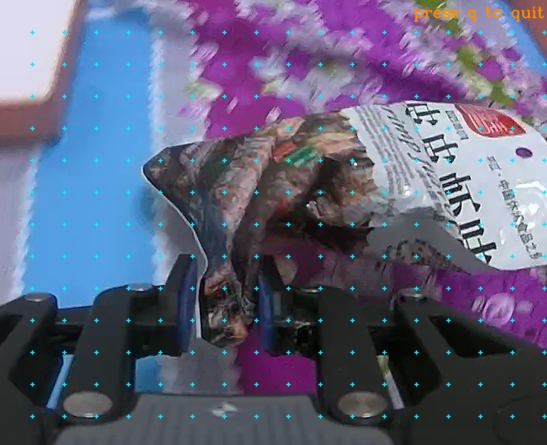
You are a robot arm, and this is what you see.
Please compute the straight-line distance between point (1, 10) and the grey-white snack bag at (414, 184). Roughly 12.5 inches.
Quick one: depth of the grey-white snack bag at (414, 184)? Roughly 5.7 inches.
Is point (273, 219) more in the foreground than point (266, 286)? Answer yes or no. No.
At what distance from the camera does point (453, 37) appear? 13.5 inches or so.
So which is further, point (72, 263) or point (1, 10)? The farther one is point (1, 10).
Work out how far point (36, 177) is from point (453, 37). I get 12.9 inches.
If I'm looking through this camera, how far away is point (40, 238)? 7.8 inches from the camera.
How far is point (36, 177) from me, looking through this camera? 8.5 inches.
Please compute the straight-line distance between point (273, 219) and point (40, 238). Roughly 4.8 inches.
